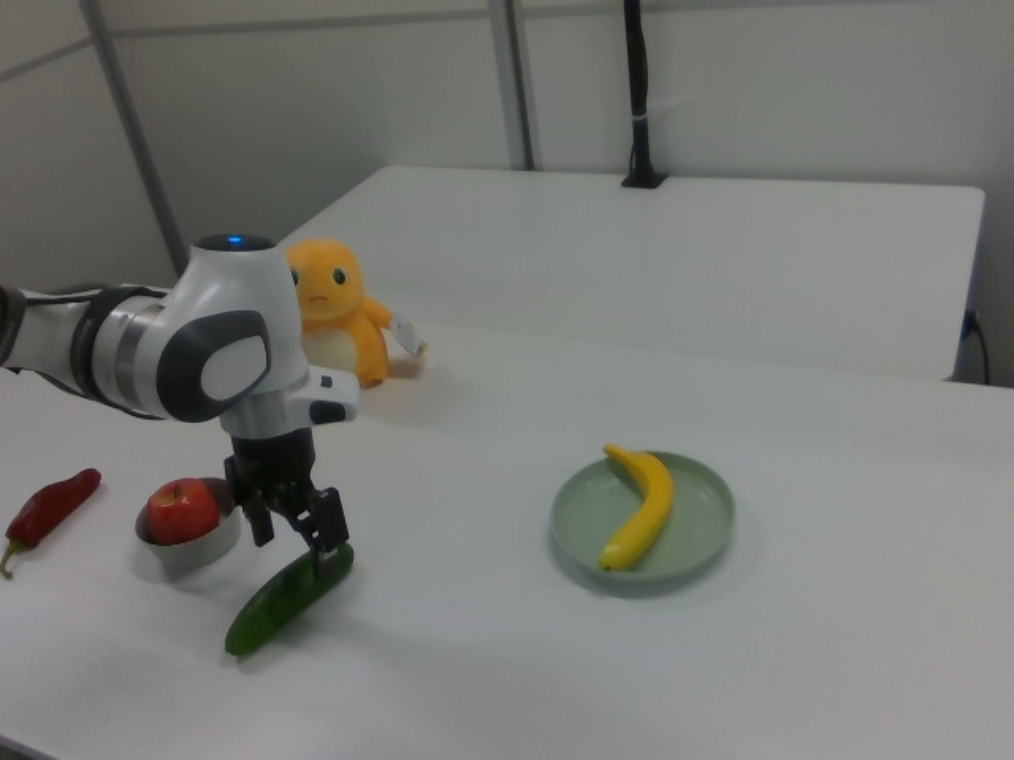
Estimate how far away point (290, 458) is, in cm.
90.1
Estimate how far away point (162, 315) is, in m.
0.77
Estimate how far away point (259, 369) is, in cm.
80.6
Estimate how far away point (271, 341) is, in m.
0.83
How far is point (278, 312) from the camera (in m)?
0.83
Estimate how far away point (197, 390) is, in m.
0.76
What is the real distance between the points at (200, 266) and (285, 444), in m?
0.19
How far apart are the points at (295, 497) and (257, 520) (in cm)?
10.0
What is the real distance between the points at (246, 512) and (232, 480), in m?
0.04
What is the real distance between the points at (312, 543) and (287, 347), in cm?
20.5
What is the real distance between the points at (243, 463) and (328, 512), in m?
0.09
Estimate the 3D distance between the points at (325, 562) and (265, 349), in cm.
25.0
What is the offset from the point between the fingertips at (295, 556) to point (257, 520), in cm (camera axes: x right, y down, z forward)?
-4.0, -3.7, 0.4
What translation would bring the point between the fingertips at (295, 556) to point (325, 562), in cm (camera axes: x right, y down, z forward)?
4.0, -0.2, -4.5
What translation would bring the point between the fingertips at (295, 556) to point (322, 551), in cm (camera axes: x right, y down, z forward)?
3.8, -1.4, -5.3
